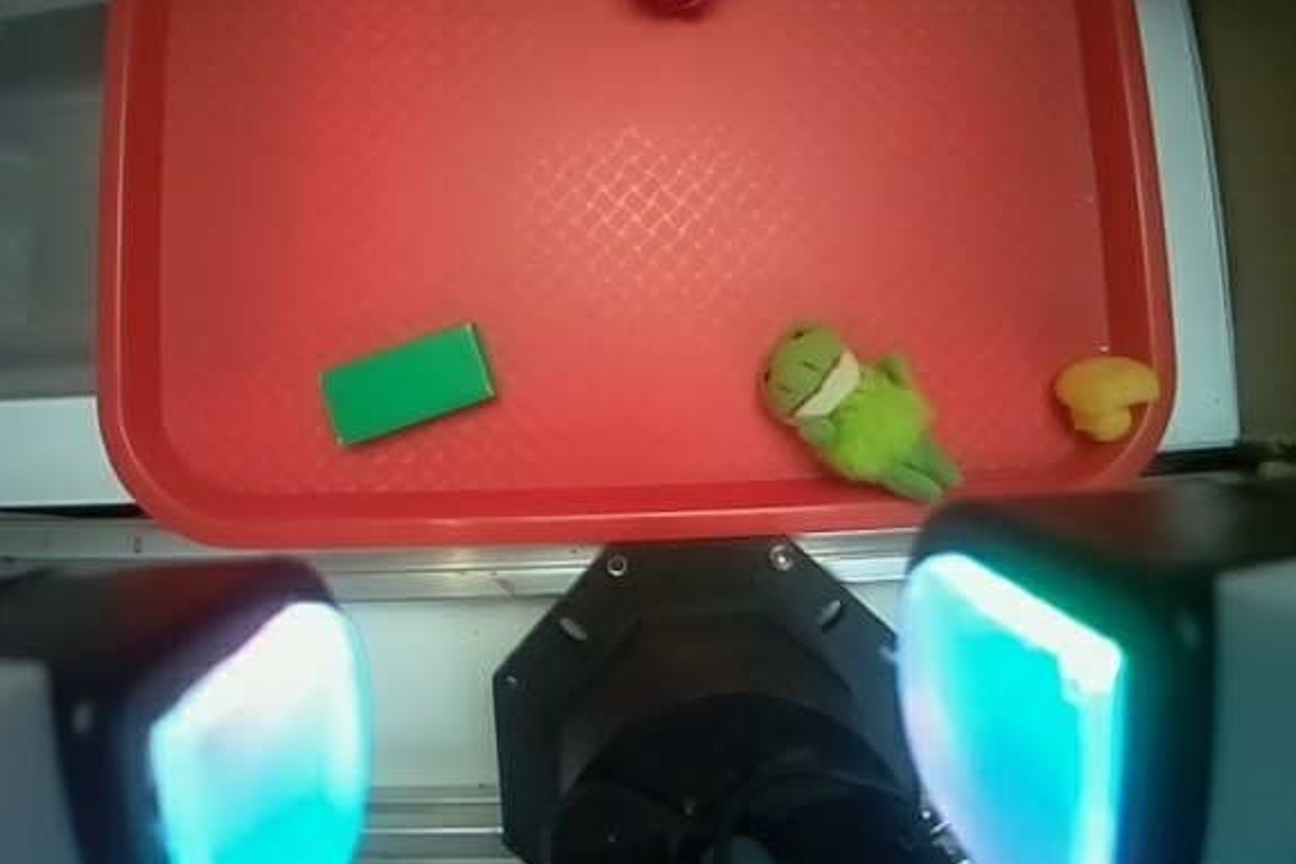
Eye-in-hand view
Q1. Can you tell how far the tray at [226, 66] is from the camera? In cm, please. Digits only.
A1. 29

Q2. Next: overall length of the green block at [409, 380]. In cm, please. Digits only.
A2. 6

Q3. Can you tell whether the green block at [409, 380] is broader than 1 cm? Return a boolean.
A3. True

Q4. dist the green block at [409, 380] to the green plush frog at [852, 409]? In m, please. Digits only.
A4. 0.16

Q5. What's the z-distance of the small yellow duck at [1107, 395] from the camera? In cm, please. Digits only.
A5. 28

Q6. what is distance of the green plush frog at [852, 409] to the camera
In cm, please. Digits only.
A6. 27

